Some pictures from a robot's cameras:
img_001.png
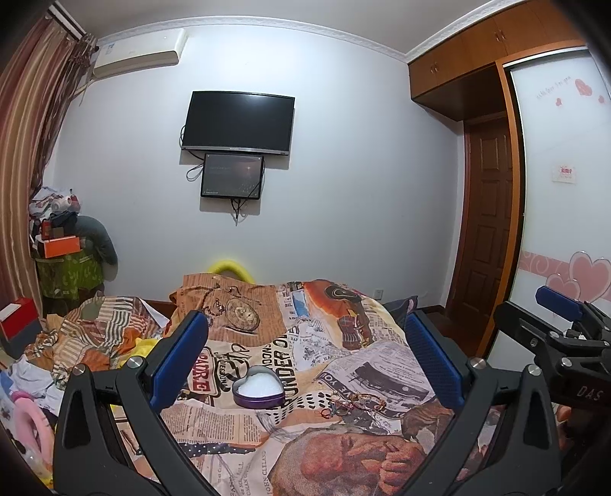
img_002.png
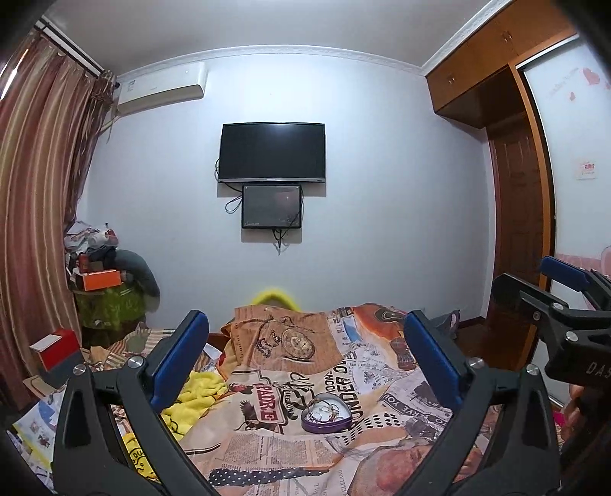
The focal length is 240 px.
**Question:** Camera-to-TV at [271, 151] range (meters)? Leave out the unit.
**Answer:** 1.49

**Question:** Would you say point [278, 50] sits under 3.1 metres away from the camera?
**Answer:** yep

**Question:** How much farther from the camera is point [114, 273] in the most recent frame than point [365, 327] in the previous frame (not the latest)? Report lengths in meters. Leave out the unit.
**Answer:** 0.35

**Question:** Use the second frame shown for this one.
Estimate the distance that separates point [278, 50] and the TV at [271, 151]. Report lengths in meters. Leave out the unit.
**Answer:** 1.05

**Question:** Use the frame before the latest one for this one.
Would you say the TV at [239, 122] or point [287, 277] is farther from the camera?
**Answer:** point [287, 277]

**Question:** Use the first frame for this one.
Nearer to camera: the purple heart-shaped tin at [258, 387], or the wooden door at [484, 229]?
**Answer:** purple heart-shaped tin

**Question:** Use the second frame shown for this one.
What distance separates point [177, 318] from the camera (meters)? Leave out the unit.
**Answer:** 1.55

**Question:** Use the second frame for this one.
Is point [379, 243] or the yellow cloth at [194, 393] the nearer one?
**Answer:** yellow cloth at [194, 393]

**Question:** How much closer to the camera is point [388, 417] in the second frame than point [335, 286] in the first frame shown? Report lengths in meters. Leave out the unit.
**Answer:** 0.68

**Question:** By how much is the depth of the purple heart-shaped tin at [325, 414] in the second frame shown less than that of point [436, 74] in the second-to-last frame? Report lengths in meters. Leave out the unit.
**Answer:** 0.91

